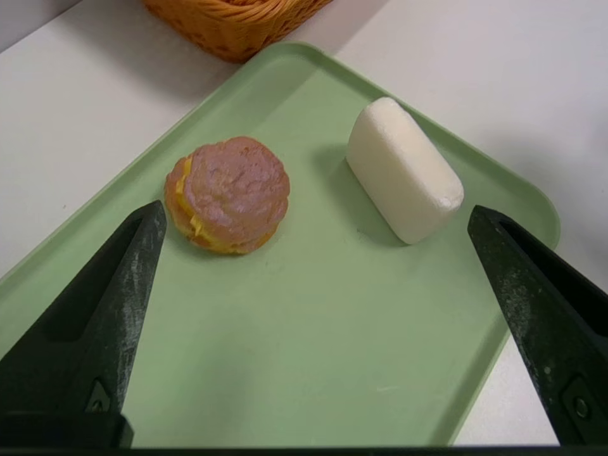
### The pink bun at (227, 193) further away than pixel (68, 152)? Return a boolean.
false

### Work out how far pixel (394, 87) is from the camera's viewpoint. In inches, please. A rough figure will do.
About 14 in.

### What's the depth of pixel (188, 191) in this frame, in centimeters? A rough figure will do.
Somewhere near 24 cm.

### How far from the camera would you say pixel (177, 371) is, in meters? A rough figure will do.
Its depth is about 0.24 m.

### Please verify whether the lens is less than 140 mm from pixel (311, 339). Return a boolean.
false

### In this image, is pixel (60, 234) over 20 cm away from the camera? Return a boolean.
true

